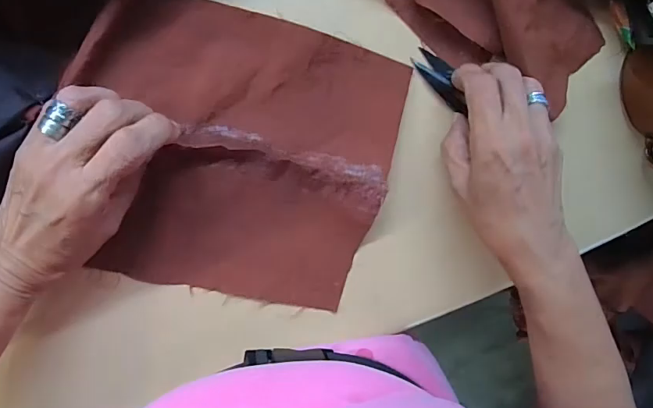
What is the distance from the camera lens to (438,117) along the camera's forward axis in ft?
0.980

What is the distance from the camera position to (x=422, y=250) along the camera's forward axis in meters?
0.318

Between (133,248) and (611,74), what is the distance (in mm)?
385

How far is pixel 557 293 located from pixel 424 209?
0.333ft

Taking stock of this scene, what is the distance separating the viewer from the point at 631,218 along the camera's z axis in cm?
37.7

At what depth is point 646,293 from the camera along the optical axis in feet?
1.686

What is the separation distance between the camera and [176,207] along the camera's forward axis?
0.264 m

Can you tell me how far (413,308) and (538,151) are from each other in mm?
145

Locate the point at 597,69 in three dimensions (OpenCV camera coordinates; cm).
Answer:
(21.9, -11.5, 32.7)

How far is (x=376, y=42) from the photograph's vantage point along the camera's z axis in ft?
0.910

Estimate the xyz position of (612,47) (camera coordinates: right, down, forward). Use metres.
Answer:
(0.241, -0.138, 0.330)

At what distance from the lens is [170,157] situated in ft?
0.822

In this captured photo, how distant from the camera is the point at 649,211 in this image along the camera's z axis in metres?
0.383

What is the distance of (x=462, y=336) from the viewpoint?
1.283 meters

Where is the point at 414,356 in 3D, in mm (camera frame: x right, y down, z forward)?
(66, 106, 329)

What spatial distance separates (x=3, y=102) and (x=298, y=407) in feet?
0.728
